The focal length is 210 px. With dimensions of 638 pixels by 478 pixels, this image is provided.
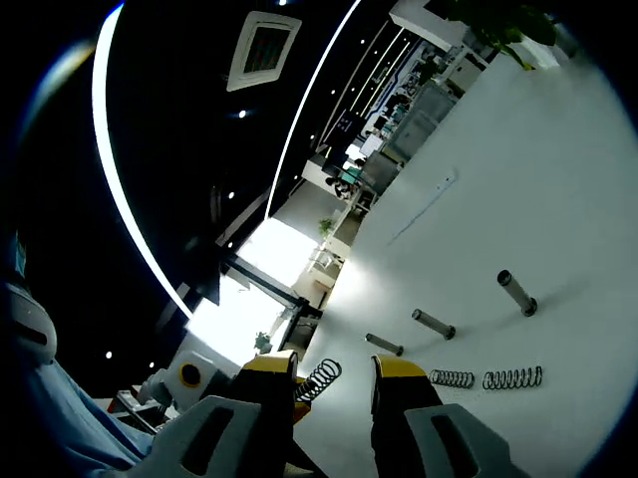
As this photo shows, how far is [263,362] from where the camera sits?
0.09m

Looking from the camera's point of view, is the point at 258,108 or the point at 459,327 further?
the point at 258,108

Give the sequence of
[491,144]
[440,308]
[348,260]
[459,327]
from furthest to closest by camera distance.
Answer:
[348,260] → [491,144] → [440,308] → [459,327]

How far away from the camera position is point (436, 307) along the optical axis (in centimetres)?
25.9

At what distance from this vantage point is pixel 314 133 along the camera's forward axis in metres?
4.62

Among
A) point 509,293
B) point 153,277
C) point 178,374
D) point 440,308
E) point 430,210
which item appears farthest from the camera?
point 153,277

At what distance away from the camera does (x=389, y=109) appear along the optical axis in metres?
4.59

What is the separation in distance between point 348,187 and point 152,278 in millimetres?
4089

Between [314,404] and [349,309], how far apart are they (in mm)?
295

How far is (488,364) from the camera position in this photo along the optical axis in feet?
0.43

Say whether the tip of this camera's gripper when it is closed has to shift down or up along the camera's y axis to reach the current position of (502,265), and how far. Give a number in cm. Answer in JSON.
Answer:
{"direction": "up", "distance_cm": 5.1}

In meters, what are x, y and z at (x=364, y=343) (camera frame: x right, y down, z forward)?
(0.072, 0.176, 0.397)

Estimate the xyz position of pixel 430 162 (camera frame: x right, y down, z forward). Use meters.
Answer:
(0.348, -0.317, 0.619)

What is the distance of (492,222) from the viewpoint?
0.22 m

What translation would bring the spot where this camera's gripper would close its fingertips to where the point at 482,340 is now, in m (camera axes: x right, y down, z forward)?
(0.146, 0.021, 0.029)

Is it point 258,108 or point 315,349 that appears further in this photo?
point 258,108

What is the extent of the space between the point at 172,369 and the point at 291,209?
5549mm

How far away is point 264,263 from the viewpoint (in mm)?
4854

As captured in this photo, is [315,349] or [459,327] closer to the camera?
[459,327]

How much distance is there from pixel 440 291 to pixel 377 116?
625.9 cm

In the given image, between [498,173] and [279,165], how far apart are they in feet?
15.27

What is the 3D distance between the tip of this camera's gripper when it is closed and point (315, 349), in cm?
62.8

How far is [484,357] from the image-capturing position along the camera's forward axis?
0.14 metres

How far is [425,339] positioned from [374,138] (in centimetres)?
293.3

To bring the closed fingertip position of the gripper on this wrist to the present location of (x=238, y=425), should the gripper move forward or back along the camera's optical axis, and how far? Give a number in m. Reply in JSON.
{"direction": "back", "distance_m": 0.080}

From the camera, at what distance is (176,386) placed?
0.14m

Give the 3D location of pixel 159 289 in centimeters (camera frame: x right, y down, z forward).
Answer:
(-303.3, 61.3, 290.8)
